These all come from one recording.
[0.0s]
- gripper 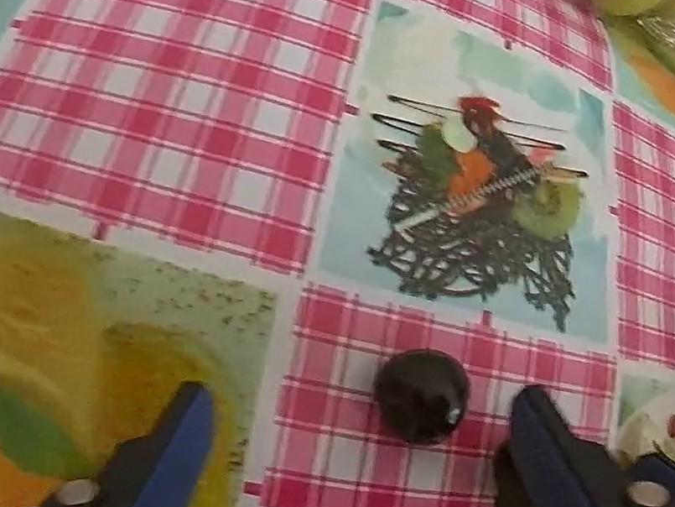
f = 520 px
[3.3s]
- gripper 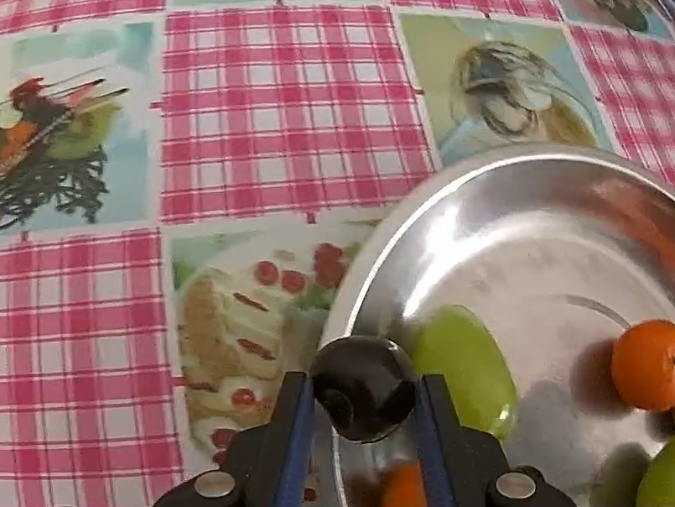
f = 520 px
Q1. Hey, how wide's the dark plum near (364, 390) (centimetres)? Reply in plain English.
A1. Roughly 2.4 cm.

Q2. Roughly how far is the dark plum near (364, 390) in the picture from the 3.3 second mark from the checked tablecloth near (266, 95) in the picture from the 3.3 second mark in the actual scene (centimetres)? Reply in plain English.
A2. I'd say 15.9 cm.

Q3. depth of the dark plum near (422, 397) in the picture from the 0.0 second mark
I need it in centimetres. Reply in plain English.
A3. The dark plum near (422, 397) in the picture from the 0.0 second mark sits about 13.1 cm away.

